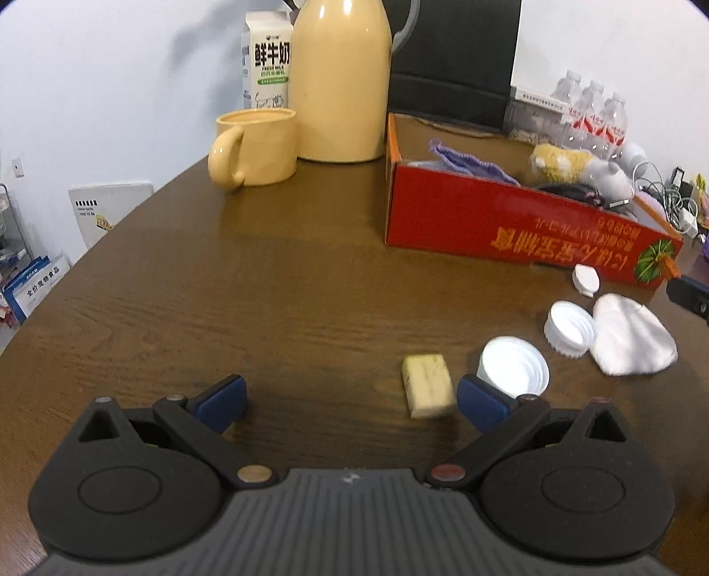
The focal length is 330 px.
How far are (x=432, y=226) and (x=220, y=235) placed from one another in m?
0.18

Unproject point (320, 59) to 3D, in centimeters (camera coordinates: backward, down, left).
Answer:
(-33.1, -29.1, 3.9)

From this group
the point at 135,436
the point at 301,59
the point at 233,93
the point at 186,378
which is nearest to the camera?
the point at 135,436

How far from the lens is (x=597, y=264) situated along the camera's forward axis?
9.81 inches

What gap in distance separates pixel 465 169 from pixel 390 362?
0.622ft

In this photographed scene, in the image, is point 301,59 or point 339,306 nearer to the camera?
point 339,306

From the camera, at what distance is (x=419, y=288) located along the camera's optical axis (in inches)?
9.04

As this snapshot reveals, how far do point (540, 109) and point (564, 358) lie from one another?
0.45 meters

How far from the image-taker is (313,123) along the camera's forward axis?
0.38m

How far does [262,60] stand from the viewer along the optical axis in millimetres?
404

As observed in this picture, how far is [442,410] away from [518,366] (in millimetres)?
54

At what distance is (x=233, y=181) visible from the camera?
0.32 metres

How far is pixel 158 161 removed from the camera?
0.72 metres

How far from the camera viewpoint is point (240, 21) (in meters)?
0.49

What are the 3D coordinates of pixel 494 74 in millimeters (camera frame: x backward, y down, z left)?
(-418, -366, -235)

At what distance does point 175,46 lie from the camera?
517 mm

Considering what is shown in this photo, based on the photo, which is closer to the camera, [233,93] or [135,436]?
[135,436]

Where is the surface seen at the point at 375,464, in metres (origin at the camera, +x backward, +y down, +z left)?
(-0.133, 0.075, -0.010)

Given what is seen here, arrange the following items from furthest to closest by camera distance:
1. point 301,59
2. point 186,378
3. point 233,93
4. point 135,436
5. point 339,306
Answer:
point 233,93 → point 301,59 → point 339,306 → point 186,378 → point 135,436

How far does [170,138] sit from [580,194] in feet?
2.80

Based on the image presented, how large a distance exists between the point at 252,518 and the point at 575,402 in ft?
0.62

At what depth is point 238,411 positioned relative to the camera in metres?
0.13

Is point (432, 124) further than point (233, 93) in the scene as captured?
No
